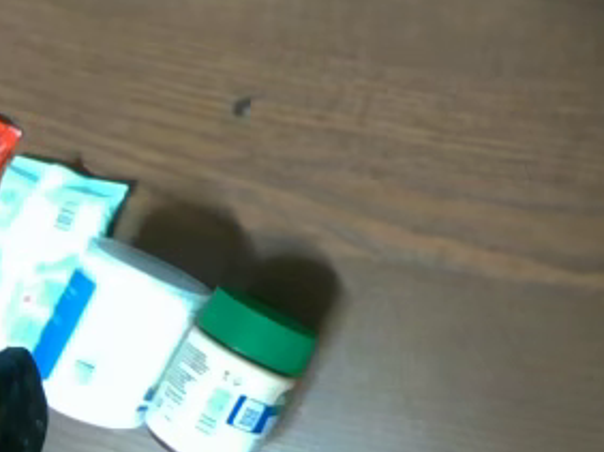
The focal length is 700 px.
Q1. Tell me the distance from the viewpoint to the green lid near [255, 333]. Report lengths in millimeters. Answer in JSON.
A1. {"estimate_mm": 375}

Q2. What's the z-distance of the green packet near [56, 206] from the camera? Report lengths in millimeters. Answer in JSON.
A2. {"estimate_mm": 443}

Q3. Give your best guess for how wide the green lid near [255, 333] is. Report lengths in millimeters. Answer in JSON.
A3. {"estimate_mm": 28}

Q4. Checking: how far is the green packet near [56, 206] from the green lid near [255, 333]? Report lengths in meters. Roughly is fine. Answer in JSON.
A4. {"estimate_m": 0.17}

